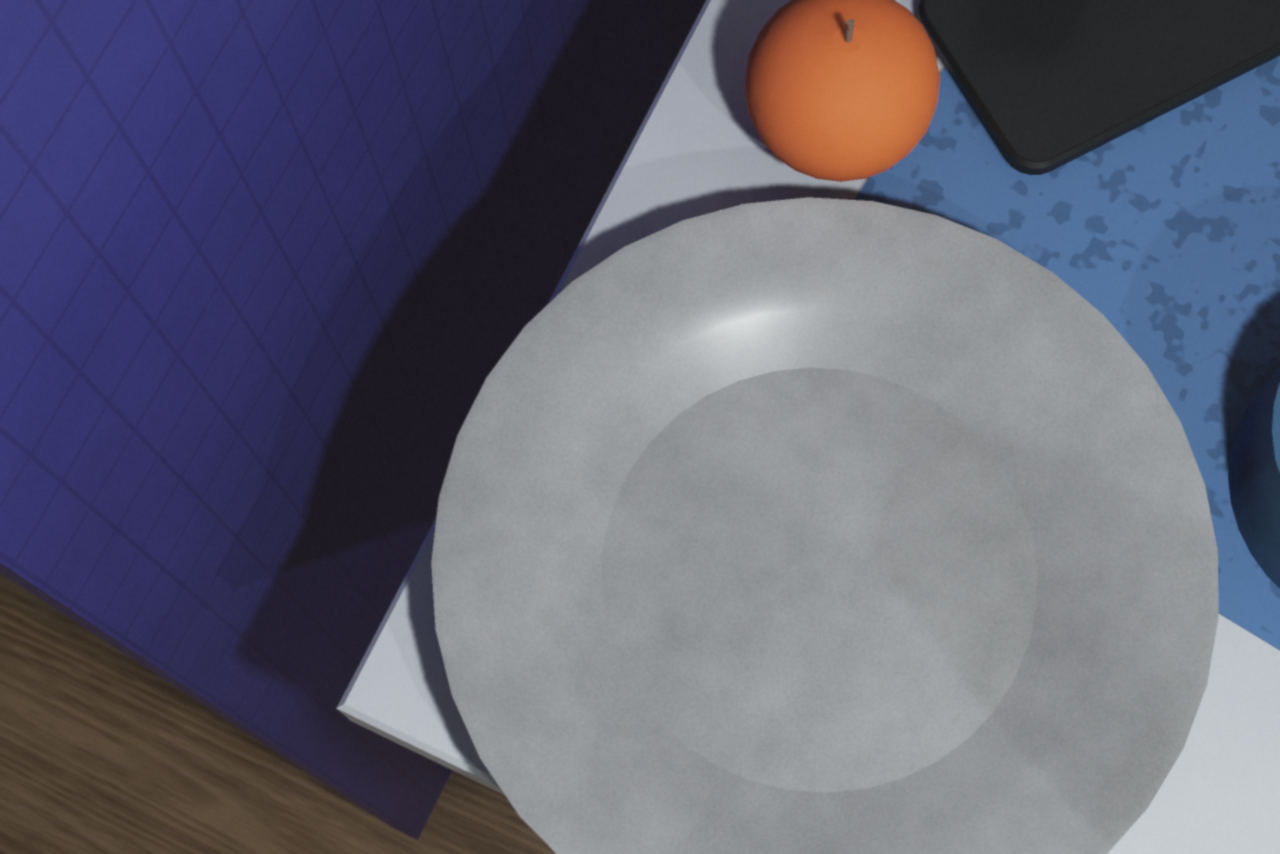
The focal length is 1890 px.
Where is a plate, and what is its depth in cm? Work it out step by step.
Pixel: (824, 550)
Opposite edges: (436, 525), (1212, 525)
Apparent size = 1212 - 436 = 776 px
Actual size: about 23.1 cm
Distance = focal length * actual size / apparent size = 1890 * 23.1 / 776 = 56.3 cm
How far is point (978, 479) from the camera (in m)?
0.588
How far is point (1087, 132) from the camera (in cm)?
61.8
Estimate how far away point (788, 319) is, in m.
0.600
